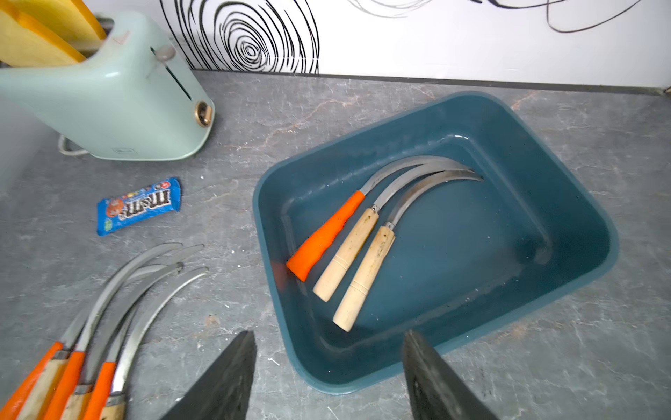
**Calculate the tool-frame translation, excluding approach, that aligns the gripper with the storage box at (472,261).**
Right by 18.0 cm, down by 10.1 cm.

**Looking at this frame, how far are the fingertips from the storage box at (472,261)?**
27.4 cm.

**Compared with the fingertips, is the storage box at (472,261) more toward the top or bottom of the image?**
Top.

